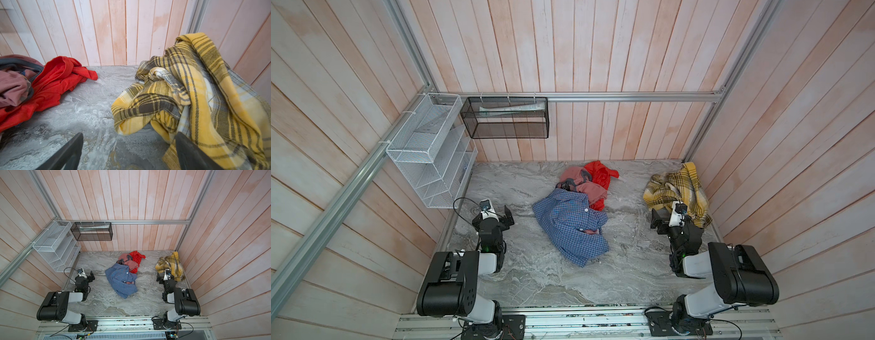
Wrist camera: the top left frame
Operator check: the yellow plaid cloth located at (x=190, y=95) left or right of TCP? right
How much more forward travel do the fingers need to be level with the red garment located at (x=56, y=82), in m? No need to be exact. 0.20
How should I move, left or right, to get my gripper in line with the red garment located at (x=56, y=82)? left
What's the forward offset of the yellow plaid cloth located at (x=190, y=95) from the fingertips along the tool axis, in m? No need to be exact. 0.04
